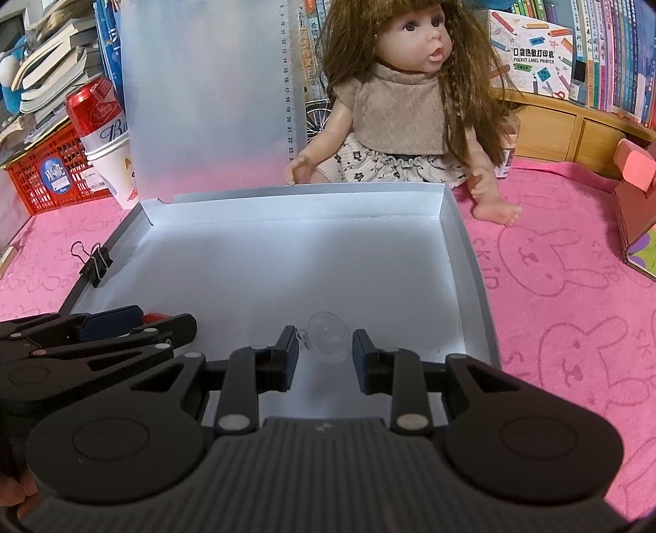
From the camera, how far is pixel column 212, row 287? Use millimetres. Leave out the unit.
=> 217
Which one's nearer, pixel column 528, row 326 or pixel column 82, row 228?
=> pixel column 528, row 326
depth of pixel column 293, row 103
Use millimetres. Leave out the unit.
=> 262
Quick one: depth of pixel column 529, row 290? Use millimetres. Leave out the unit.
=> 186
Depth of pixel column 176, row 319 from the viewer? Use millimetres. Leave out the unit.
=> 165
